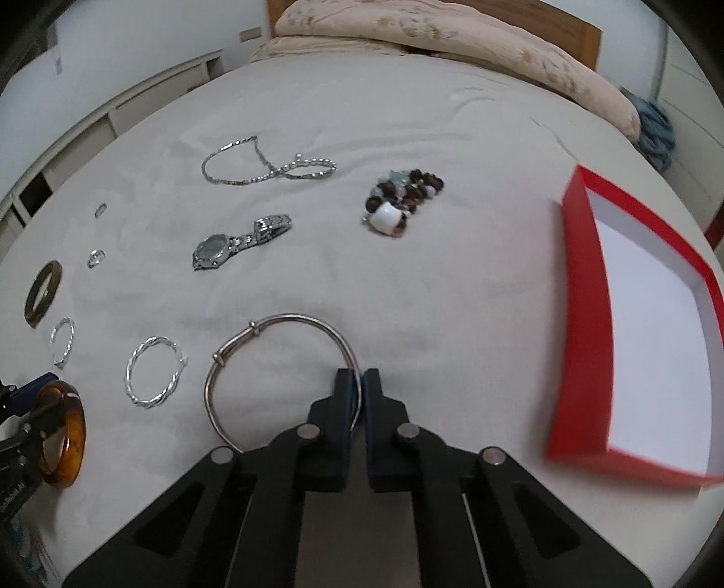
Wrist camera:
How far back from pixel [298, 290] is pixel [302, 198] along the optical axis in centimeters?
4.0 cm

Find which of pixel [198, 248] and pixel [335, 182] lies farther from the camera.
pixel [335, 182]

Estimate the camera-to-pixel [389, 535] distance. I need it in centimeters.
7.3 cm

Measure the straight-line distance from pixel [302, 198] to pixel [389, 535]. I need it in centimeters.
18.5 cm

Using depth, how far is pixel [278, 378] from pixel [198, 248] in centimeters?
9.9 cm

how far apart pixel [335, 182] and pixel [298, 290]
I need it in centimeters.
9.3 cm

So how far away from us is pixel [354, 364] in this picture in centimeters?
10.9 cm

